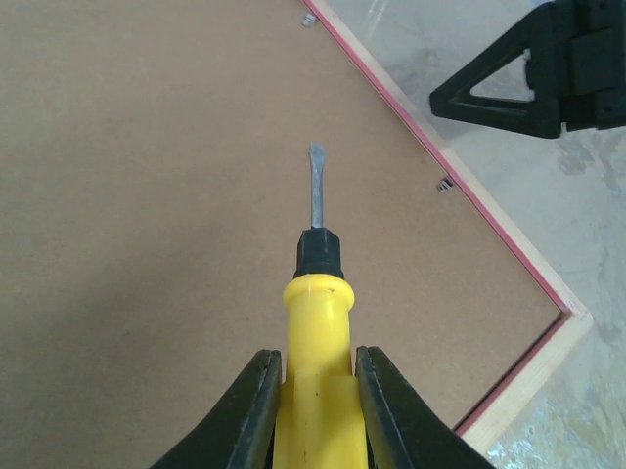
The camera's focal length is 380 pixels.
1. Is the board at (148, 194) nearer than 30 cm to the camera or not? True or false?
True.
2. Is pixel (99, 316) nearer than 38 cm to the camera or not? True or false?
True.
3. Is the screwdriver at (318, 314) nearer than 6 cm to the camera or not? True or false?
False.
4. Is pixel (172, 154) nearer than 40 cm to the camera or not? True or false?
True.
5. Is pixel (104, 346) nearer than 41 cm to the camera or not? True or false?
True.
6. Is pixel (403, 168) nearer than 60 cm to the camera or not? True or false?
True.
